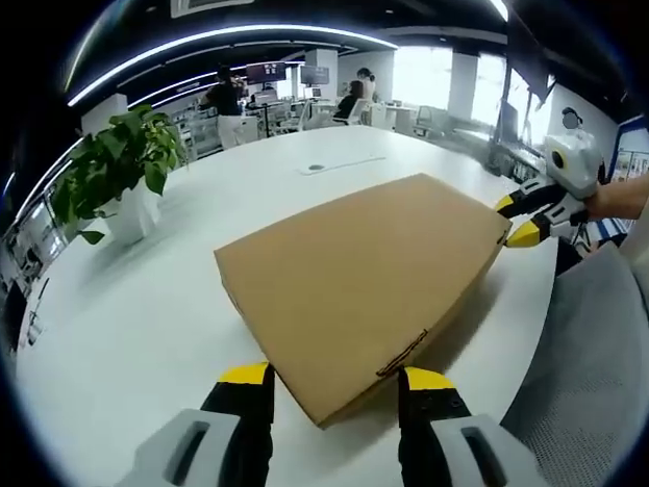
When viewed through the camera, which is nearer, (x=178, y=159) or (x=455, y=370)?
(x=455, y=370)

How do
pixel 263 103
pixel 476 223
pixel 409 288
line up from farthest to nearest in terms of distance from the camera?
pixel 263 103, pixel 476 223, pixel 409 288

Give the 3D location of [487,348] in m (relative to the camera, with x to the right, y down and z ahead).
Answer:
(0.180, 0.111, 0.173)

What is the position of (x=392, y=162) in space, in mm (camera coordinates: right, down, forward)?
(198, -247, 607)

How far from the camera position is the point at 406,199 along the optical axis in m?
0.220

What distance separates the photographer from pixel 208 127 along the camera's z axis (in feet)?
7.730

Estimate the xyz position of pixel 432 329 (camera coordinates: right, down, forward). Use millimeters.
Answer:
(64, 50, 111)

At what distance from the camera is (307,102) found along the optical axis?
230.0cm

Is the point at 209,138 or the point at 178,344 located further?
the point at 209,138

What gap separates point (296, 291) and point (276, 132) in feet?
9.004

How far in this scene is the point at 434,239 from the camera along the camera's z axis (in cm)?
16.8

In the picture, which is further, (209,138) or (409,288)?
(209,138)

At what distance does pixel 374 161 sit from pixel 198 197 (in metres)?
0.501

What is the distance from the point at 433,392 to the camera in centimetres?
6.8

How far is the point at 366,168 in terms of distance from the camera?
56.5 centimetres

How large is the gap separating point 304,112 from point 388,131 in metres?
1.745

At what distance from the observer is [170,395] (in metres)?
0.146

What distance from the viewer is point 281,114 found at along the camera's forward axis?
3993 mm

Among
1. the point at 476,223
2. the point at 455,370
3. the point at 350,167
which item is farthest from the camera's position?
the point at 350,167

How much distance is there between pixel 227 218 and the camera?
0.398m

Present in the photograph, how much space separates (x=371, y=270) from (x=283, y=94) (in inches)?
213.70

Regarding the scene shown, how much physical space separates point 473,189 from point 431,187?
0.371 meters
